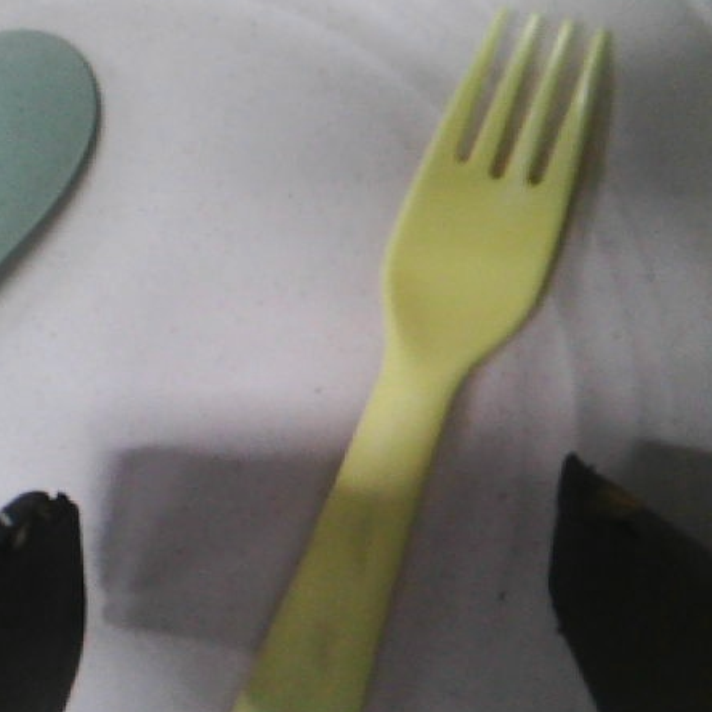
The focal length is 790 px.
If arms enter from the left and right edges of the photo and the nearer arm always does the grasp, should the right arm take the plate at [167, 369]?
No.

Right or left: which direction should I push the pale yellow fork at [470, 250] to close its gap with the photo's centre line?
Left.

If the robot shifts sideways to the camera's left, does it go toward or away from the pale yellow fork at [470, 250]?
Away from.

